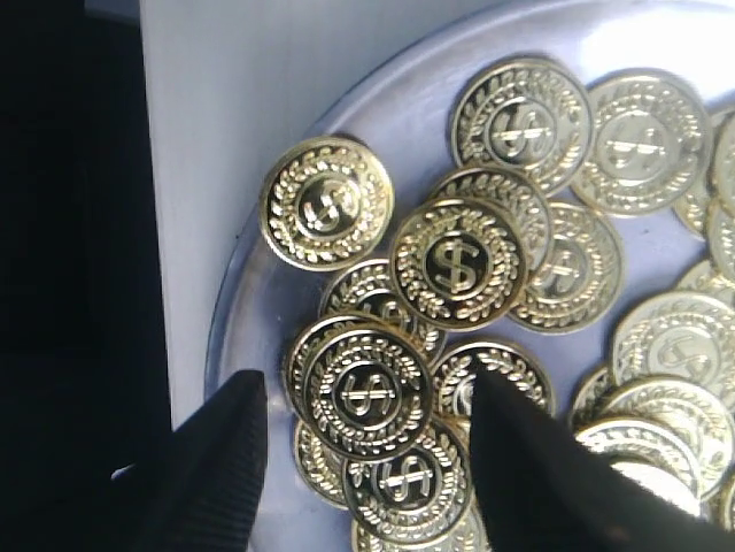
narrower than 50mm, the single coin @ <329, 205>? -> Yep
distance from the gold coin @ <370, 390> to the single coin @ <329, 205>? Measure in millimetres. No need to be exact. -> 49mm
